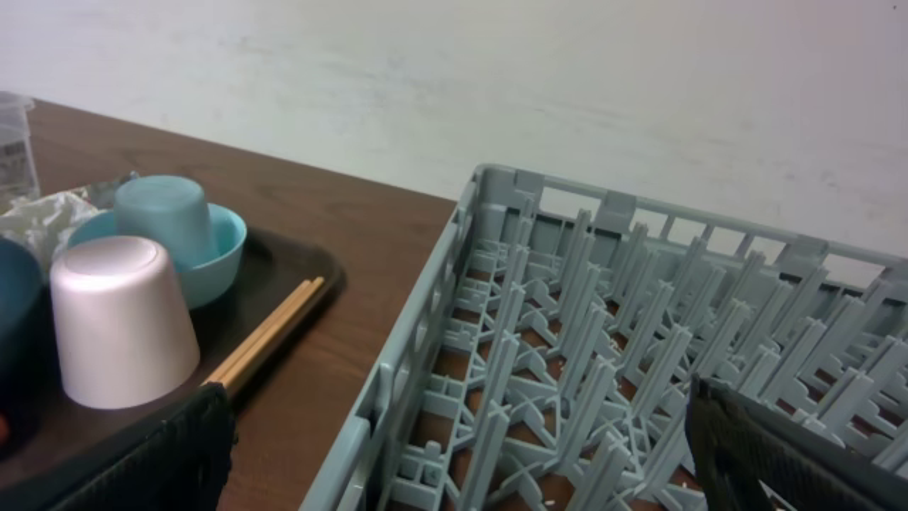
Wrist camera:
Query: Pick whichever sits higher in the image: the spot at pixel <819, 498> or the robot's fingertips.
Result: In the image, the robot's fingertips appear higher than the spot at pixel <819, 498>.
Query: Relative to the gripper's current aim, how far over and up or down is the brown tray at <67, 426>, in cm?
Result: 21.5 centimeters to the left and 12.3 centimeters down to line up with the brown tray.
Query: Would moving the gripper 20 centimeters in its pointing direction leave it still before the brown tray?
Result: nope
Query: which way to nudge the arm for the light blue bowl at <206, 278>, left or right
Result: Left, no doubt.
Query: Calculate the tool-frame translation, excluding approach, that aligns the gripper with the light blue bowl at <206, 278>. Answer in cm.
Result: In the tool frame, pointing the fingers straight at the light blue bowl at <206, 278> calls for a shift of 18.1 centimeters to the left and 8.6 centimeters down.
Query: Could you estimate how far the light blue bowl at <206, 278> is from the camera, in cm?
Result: Its depth is about 33.7 centimeters.
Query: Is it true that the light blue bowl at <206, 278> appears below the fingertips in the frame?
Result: Nope.
